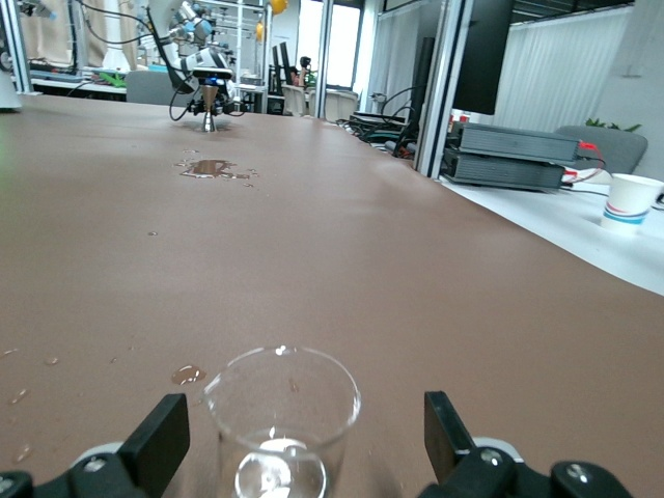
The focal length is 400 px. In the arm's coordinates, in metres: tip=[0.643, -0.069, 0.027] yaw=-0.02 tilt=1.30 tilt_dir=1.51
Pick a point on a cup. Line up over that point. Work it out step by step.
Cup: at (284, 404)
Where the gripper would land: (300, 458)
Gap right in the picture ≈ -0.010 m
Gap up in the picture ≈ 0.035 m
Picture right, in the arm's axes = (cos(yaw), sin(yaw)) = (cos(-0.02), sin(-0.02)) = (1.000, -0.020)
Picture up, in the arm's axes = (-sin(yaw), cos(yaw)) = (0.020, 1.000)
Move = gap right × picture right + gap up × picture up = -0.010 × (1.000, -0.020) + 0.035 × (0.020, 1.000) = (-0.009, 0.035) m
Goal = tip + move = (0.643, -0.069) + (-0.009, 0.035) = (0.634, -0.034) m
Distance to move = √((-0.009)² + 0.035²) = 0.036 m
Lined up to begin with (within 0.02 m)? 0.036 ≥ 0.02, so no
